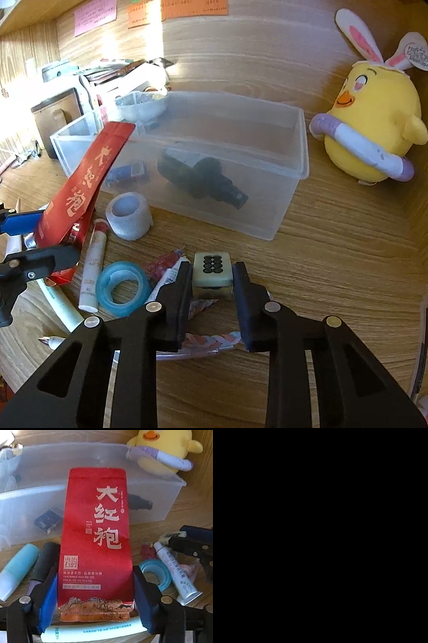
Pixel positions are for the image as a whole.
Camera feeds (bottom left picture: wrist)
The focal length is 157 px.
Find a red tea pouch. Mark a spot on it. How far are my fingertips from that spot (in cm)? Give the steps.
Where the fingertips would meet: at (95, 571), depth ≈ 13.1 cm
Red tea pouch: at (93, 524), depth ≈ 12.3 cm
Ahead = object depth - fingertip depth = 12.3 - 13.1 = -0.8 cm
Right of the fingertips ≈ -0.2 cm
Down from the fingertips ≈ -4.0 cm
Straight-line distance = √(ahead² + right² + down²) = √((-0.8)² + (-0.2)² + (-4.0)²) = 4.1 cm
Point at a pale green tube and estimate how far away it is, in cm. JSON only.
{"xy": [93, 632], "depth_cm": 10.7}
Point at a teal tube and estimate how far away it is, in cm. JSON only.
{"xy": [14, 572], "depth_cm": 13.8}
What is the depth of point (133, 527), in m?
0.222
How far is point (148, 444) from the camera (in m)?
0.306
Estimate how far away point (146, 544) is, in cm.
19.9
